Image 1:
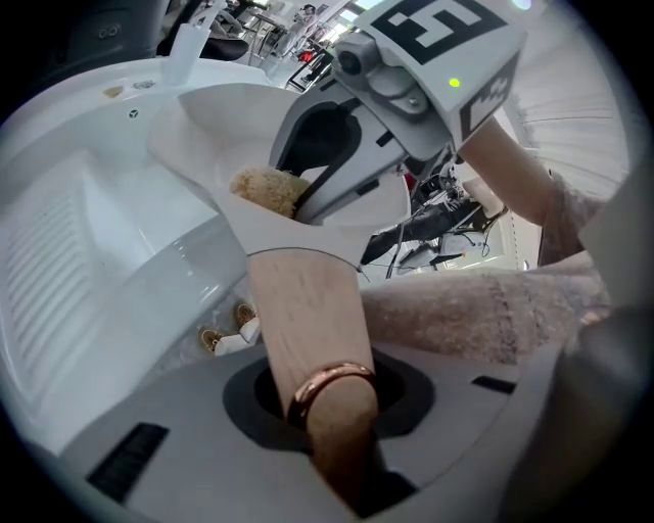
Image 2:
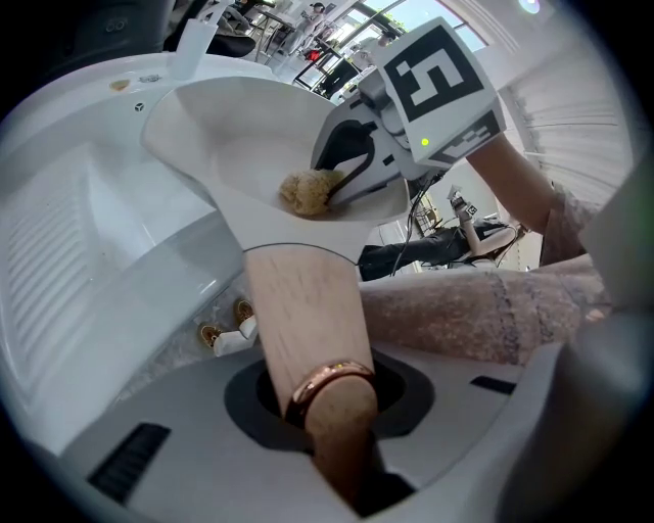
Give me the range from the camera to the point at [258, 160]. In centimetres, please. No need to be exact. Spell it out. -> Seventeen centimetres.
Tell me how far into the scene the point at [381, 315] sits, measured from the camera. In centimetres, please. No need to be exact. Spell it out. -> Ten centimetres.
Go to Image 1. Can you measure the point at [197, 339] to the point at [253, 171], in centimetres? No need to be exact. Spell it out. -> Ninety-one centimetres.
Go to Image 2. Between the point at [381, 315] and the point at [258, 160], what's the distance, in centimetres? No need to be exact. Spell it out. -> Twenty-two centimetres.
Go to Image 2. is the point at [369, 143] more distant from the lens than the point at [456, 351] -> Yes.
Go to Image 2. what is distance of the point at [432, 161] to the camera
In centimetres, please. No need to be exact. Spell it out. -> Eight centimetres.
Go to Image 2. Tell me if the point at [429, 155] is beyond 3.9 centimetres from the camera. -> Yes.
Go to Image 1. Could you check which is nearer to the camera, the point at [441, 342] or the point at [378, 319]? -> The point at [441, 342].
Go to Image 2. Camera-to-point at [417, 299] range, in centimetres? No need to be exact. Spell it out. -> Nine centimetres.
